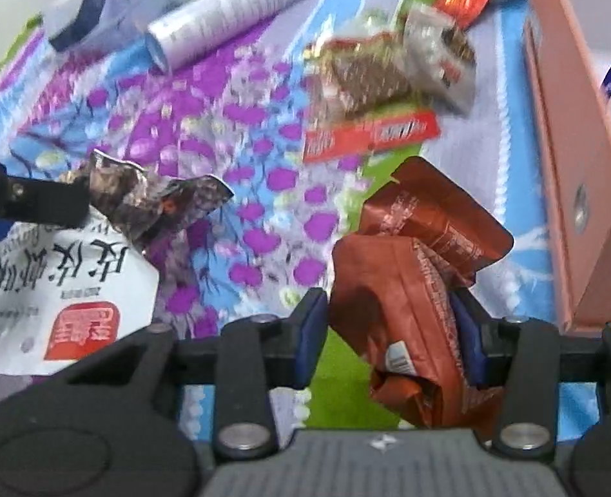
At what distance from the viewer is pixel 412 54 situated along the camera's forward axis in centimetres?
33.8

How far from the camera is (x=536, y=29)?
0.31 metres

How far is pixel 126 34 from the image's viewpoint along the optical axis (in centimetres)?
48.5

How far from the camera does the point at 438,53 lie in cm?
33.3

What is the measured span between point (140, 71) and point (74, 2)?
14.7 cm

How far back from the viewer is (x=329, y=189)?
0.32 m

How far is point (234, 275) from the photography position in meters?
0.28

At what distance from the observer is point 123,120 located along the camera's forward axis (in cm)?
42.1

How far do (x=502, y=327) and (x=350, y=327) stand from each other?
1.77 inches

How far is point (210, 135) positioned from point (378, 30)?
0.21 metres

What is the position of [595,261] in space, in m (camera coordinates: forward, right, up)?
(0.161, 0.111, -0.008)

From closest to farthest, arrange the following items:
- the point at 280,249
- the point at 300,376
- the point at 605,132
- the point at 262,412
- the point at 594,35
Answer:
the point at 262,412 < the point at 300,376 < the point at 605,132 < the point at 280,249 < the point at 594,35

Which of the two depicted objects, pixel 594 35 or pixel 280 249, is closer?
pixel 280 249

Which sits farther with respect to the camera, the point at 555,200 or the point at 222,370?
the point at 555,200

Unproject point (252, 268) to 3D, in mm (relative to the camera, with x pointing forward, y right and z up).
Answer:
(283, -32, -12)

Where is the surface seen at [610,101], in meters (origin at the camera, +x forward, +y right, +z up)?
(0.289, 0.225, 0.106)

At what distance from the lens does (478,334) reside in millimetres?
98

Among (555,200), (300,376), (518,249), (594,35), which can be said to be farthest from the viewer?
(594,35)

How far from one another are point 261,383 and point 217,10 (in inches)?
18.80

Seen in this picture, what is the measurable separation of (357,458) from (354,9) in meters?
0.51

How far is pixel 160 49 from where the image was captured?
0.45 m
